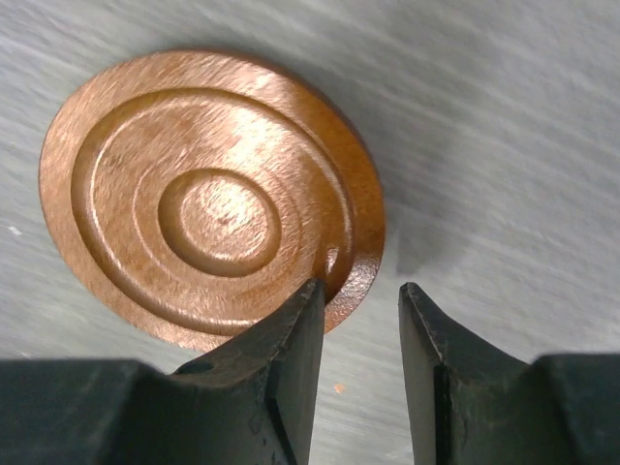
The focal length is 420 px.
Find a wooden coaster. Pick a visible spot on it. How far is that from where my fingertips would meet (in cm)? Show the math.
Where the fingertips would meet: pixel (360, 288), depth ≈ 14.9 cm
Wooden coaster: pixel (212, 193), depth ≈ 13.8 cm
Ahead = object depth - fingertip depth = 13.8 - 14.9 = -1.1 cm
Right of the fingertips ≈ -4.9 cm
Down from the fingertips ≈ -3.3 cm
Total distance = √(ahead² + right² + down²) = √((-1.1)² + (-4.9)² + (-3.3)²) = 6.0 cm
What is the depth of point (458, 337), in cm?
9.1
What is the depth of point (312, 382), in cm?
11.4
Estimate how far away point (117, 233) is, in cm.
14.3
